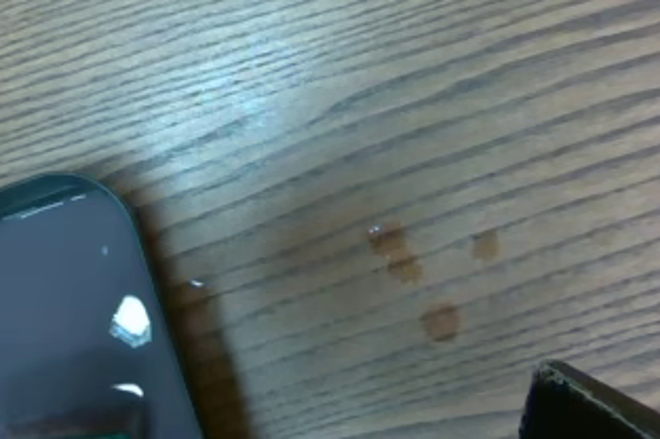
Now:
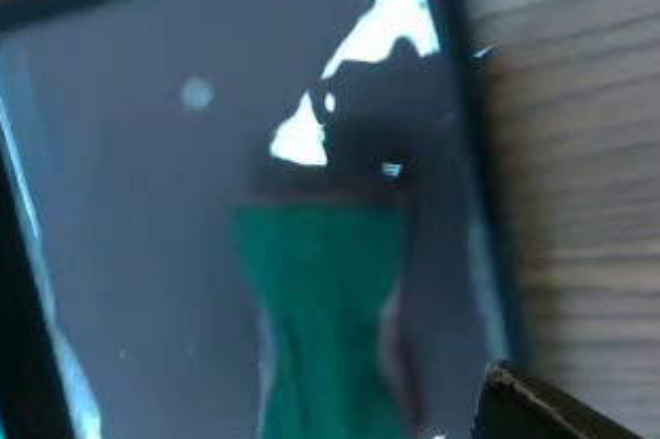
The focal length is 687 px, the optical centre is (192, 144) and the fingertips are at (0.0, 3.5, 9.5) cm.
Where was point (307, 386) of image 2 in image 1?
out of view
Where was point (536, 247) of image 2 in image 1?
out of view
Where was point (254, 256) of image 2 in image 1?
out of view
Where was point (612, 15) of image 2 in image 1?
[278, 244]
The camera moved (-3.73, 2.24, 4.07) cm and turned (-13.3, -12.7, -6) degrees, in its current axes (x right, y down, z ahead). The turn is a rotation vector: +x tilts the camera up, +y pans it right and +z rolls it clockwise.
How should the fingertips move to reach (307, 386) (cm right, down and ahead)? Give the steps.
Match in image 1: out of view, so can't triangulate
Estimated depth ≈ 22.9 cm
Right of the camera = (x - centre x) * depth / focal length = (307 - 192) * 22.9 / 687 = 3.8 cm
Down from the camera = (y - centre y) * depth / focal length = (386 - 144) * 22.9 / 687 = 8.1 cm
From the fingertips = (right, down, depth) - fingertips = (3.8, 8.1, 22.9) - (0.0, 3.5, 9.5) = (3.8, 4.6, 13.4) cm
Would the fingertips close on that exact spot? no
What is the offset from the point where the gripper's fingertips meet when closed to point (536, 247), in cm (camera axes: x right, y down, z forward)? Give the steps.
Match in image 1: out of view, so can't triangulate
Estimated depth ≈ 21.7 cm
Right of the camera = (x - centre x) * depth / focal length = (536 - 192) * 21.7 / 687 = 10.9 cm
Down from the camera = (y - centre y) * depth / focal length = (247 - 144) * 21.7 / 687 = 3.3 cm
From the fingertips = (right, down, depth) - fingertips = (10.9, 3.3, 21.7) - (0.0, 3.5, 9.5) = (10.9, -0.2, 12.2) cm
Would the fingertips close on that exact spot? no
